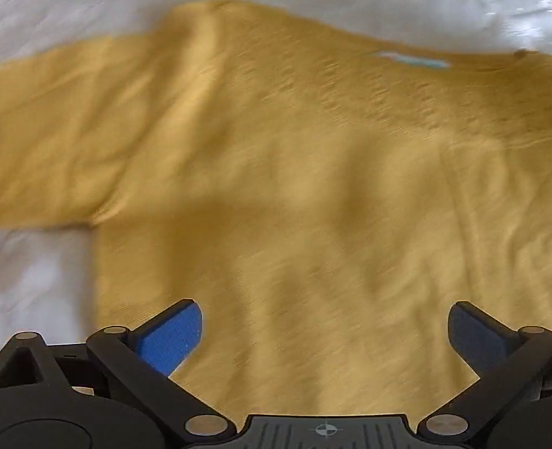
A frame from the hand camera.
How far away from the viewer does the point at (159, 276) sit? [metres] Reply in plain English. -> 0.20 meters or so.
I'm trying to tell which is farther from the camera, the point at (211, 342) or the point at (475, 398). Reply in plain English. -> It's the point at (211, 342).
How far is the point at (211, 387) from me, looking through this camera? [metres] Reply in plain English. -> Looks like 0.17 meters.
